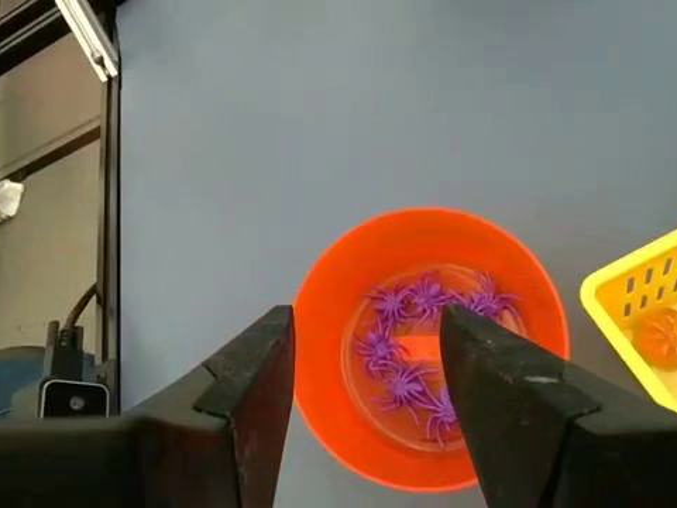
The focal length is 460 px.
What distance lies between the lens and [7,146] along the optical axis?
88.04 inches

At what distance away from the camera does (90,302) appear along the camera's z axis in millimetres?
337

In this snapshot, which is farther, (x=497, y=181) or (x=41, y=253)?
(x=41, y=253)

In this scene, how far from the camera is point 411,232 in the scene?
224 millimetres

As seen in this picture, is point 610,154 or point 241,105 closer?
point 610,154

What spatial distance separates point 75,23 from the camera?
426mm

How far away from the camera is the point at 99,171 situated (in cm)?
39.3

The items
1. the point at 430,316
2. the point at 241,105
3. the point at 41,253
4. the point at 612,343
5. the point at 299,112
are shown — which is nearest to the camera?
the point at 612,343

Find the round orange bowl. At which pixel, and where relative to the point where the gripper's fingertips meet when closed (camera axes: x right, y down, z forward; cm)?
(340, 305), offset (-0.6, 0.8, 13.2)

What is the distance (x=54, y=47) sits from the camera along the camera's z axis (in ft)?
1.66

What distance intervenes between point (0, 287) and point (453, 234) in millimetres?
2167

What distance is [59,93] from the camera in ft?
7.25

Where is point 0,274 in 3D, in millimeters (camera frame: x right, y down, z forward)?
(-1417, 86, 1857)

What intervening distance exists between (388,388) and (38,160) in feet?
7.86

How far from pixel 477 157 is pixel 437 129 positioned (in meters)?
0.03

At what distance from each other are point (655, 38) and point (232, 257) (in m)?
0.27

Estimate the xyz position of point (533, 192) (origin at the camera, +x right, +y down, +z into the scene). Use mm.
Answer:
(101, -32, 241)

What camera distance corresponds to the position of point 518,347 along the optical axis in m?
0.08
